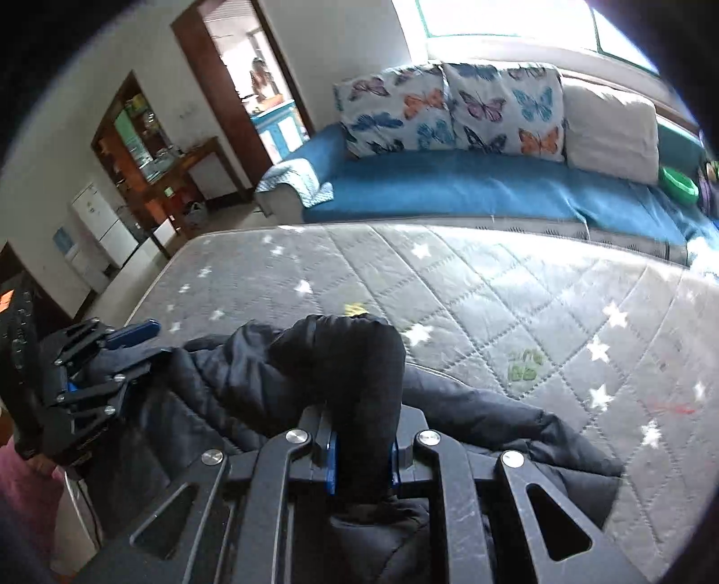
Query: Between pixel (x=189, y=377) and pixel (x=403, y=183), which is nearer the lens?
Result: Pixel (x=189, y=377)
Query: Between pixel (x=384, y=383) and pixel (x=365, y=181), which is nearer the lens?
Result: Pixel (x=384, y=383)
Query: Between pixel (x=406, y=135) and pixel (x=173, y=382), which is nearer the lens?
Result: Pixel (x=173, y=382)
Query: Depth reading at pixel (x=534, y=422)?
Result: 5.2 inches
